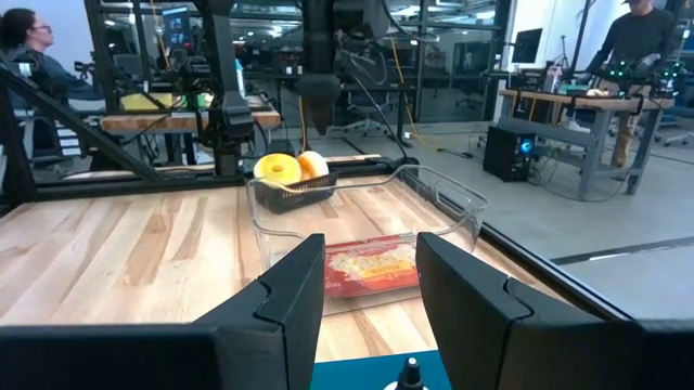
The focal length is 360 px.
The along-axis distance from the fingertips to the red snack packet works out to twenty-six centimetres.
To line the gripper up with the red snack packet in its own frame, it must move seventeen centimetres down.
